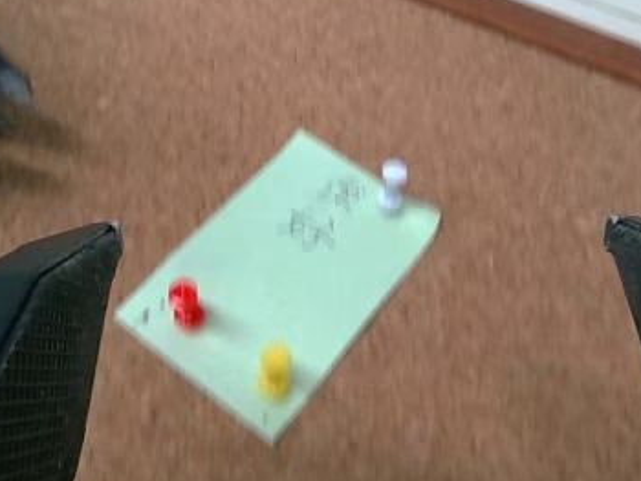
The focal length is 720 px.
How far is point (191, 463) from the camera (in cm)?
15.4
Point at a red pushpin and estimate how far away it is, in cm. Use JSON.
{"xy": [182, 297], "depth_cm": 16.9}
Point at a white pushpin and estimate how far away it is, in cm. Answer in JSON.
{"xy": [394, 169], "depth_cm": 18.7}
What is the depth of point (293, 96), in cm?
22.0
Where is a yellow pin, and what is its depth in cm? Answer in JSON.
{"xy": [275, 357], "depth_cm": 15.6}
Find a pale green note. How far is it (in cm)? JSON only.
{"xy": [299, 256], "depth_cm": 18.6}
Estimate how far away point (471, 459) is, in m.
0.156
